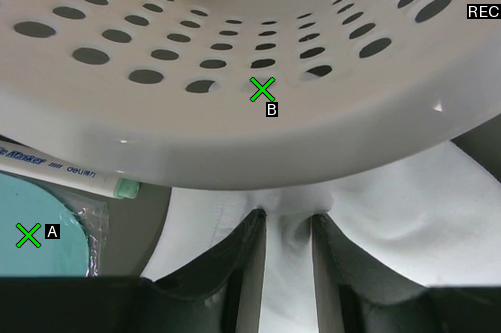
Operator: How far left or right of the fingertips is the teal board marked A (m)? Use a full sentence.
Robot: Measured left/right from the fingertips, the teal board marked A sits 0.134 m left.
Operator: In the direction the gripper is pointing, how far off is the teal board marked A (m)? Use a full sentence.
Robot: Along the gripper's pointing direction, the teal board marked A lies ahead of the fingertips by 0.010 m.
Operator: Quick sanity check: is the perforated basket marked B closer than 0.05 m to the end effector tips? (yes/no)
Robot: no
